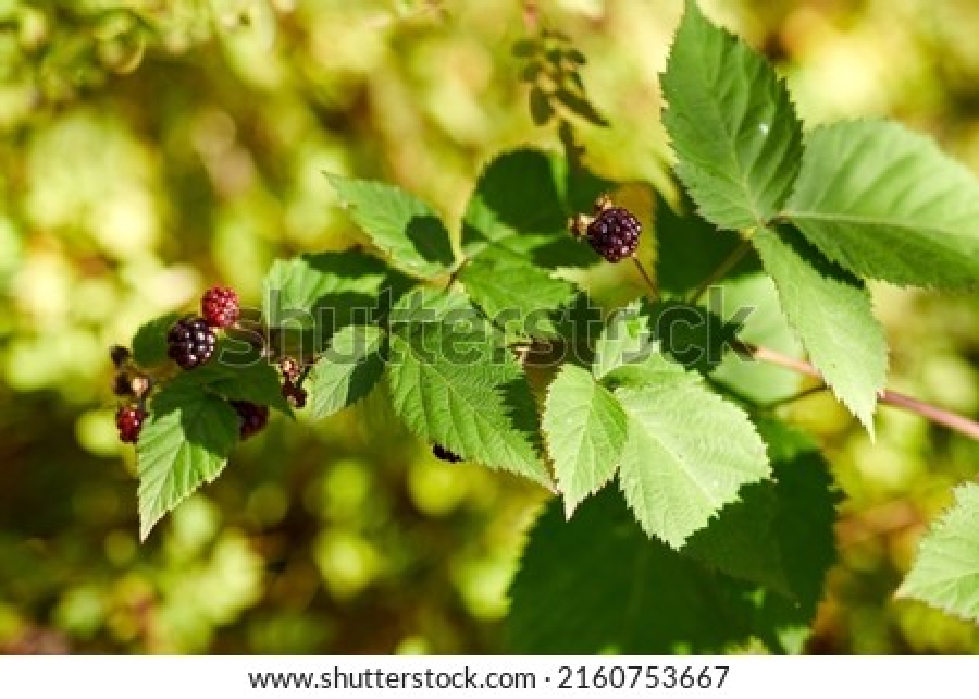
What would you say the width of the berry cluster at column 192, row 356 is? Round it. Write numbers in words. four centimetres
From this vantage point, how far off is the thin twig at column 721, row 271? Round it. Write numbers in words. thirty-eight centimetres
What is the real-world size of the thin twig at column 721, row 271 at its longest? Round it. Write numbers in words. two centimetres
